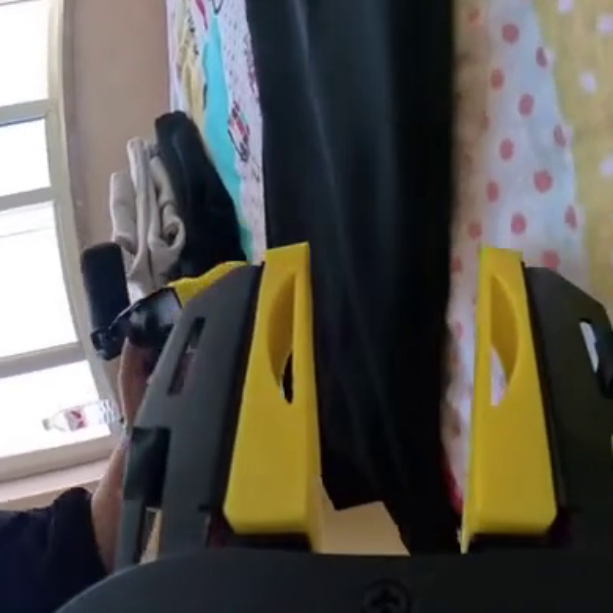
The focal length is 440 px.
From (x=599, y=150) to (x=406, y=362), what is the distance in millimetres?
109

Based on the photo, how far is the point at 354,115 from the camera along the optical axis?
165mm

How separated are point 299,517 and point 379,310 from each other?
0.388ft

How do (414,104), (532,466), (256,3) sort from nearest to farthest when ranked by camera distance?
(532,466) → (414,104) → (256,3)

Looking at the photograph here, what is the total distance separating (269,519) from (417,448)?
0.453 ft

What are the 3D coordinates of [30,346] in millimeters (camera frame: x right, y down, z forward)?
(-741, 118, 1076)

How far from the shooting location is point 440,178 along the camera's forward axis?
0.480ft

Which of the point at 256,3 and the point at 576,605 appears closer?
the point at 576,605

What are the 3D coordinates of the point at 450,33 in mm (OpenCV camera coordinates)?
(47, -92, 126)

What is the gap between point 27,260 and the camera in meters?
1.049

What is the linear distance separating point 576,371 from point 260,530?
6.4 cm

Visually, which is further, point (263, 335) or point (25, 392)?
point (25, 392)

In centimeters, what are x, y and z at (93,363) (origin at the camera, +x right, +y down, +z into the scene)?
(-56.3, 15.6, 110.6)

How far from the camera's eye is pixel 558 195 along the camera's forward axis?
4.19 inches

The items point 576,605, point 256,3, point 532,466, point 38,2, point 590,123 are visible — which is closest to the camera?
point 576,605

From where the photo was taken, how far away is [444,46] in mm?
128

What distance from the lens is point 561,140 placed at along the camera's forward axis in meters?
0.100

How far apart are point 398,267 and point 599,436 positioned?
0.340 feet

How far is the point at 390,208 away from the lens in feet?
0.509

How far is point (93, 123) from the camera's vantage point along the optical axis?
3.022 feet

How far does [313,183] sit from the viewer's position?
23.5 cm

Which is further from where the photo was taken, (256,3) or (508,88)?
(256,3)

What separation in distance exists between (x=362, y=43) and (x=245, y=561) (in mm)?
167
